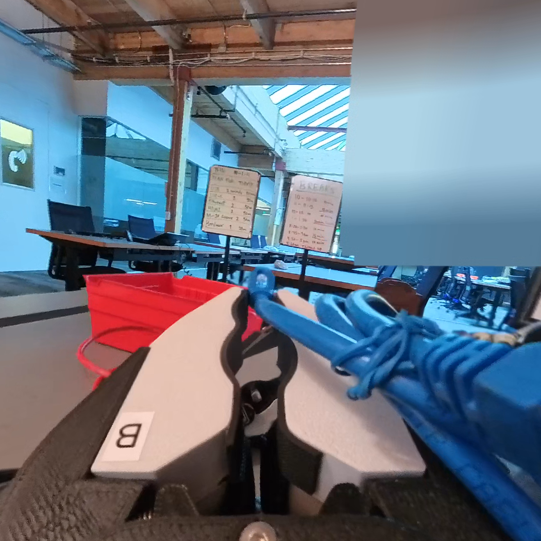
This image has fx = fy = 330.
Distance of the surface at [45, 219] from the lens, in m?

5.076 metres

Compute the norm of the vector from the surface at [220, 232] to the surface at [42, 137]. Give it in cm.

479.0 centimetres

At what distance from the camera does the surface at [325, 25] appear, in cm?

429.9 centimetres

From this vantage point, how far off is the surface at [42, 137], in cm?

499.7 centimetres

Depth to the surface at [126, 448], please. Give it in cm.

6.1 centimetres

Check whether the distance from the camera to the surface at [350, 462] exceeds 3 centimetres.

yes

